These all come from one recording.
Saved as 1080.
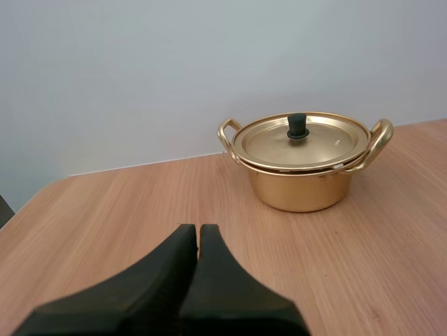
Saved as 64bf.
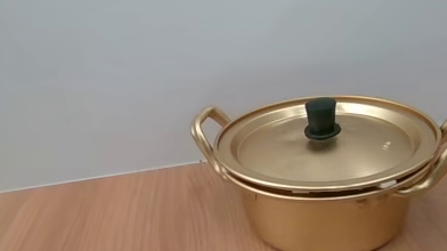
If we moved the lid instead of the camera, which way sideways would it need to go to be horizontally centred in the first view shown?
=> Left
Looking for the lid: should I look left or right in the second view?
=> Right
